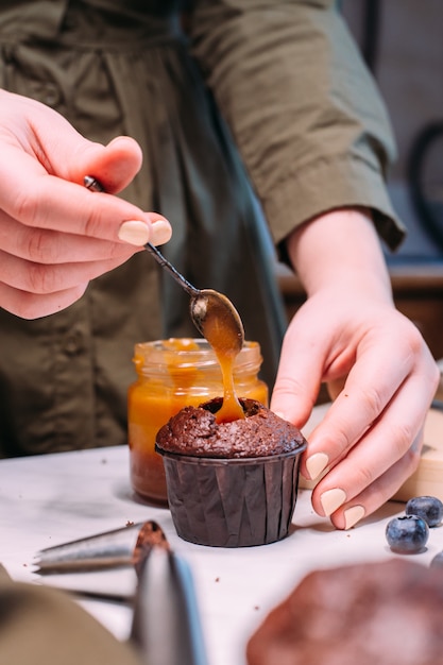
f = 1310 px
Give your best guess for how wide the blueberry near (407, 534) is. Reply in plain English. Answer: About 19 millimeters, judging by the image.
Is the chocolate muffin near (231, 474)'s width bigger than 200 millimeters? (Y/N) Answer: N.
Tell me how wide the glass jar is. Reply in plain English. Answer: About 67 millimeters.
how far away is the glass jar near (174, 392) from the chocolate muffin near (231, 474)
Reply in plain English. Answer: Roughly 73 millimeters in a straight line.
